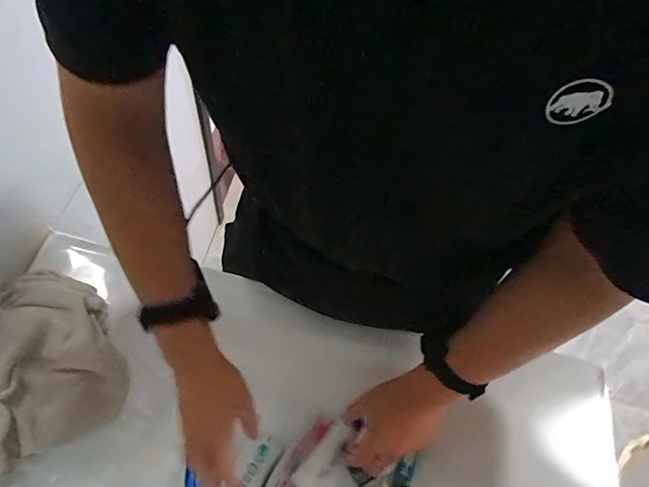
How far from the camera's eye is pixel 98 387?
52.5 centimetres

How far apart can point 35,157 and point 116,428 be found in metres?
0.382

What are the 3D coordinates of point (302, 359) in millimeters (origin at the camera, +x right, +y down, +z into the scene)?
(-45, 214, 771)

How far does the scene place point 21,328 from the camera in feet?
1.625

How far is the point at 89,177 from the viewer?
0.366 meters

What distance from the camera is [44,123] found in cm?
53.8

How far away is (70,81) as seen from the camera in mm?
328

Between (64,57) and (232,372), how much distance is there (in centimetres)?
33.2

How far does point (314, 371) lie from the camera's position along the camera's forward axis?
2.495 ft

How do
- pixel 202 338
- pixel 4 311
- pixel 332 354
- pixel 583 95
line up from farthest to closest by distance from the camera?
1. pixel 332 354
2. pixel 4 311
3. pixel 202 338
4. pixel 583 95

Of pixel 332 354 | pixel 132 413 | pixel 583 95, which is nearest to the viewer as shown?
pixel 583 95

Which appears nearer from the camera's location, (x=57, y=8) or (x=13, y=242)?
(x=57, y=8)

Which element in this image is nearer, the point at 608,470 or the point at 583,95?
the point at 583,95

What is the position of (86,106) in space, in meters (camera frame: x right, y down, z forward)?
(-0.198, -0.113, 0.345)

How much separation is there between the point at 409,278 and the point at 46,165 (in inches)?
19.64

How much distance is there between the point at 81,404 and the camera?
50.0cm

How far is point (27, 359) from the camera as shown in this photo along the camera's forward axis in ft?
1.621

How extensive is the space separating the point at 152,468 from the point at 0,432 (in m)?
0.203

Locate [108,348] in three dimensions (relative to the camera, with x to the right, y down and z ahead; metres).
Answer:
(-0.293, 0.143, 0.546)

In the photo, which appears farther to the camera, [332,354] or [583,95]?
[332,354]

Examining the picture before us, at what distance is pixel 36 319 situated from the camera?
0.503m

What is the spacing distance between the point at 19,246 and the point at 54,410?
0.740ft

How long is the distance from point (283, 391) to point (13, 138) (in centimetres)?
56.2
